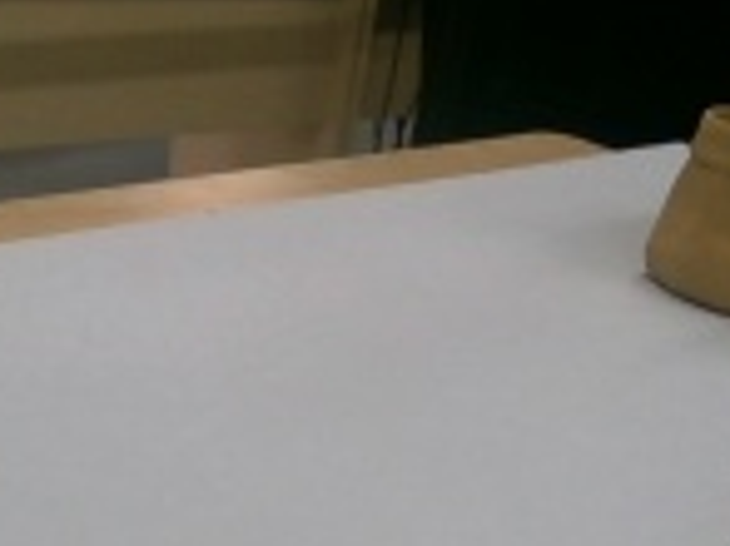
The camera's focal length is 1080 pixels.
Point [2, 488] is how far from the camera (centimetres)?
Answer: 29.6 cm
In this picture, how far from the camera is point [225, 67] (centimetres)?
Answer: 195.2 cm
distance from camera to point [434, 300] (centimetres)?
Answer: 47.7 cm
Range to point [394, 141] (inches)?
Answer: 84.6 in
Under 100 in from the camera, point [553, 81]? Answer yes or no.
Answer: yes
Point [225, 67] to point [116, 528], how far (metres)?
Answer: 1.730 m
